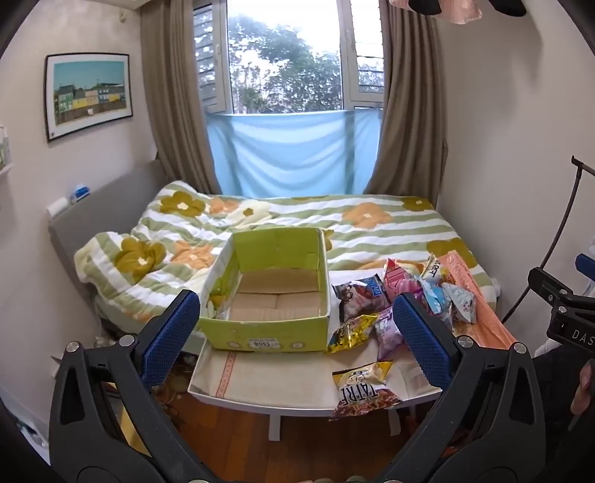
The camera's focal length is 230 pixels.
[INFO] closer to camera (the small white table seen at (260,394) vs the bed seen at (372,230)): The small white table
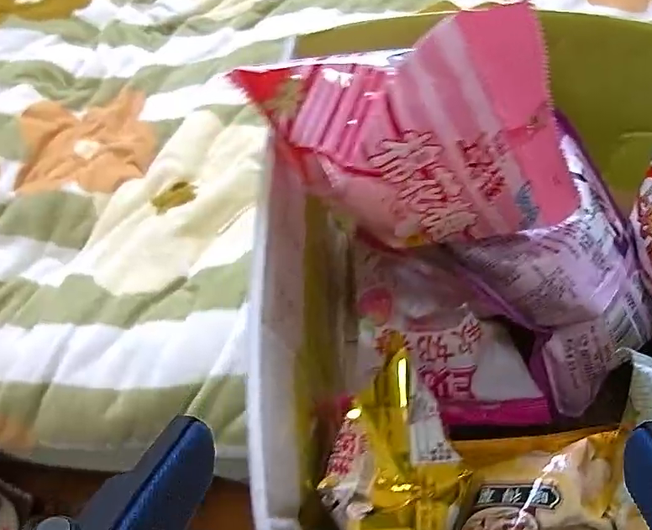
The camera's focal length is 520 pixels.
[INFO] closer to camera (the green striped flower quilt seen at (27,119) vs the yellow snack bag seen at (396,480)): The yellow snack bag
